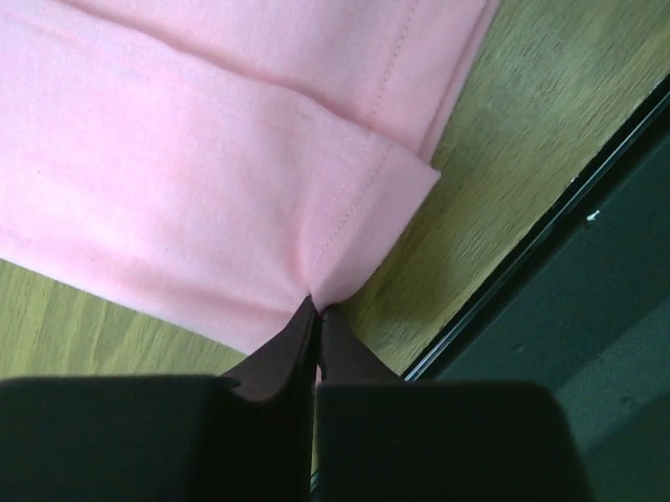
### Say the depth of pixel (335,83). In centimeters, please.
12.4 cm.

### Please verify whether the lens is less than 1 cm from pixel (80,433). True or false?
False.

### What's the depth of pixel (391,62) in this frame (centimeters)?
12.0 cm.

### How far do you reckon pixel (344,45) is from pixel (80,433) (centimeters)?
11.9 cm.

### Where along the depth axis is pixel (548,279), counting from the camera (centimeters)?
13.8 cm.

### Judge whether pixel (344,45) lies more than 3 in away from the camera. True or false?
True.

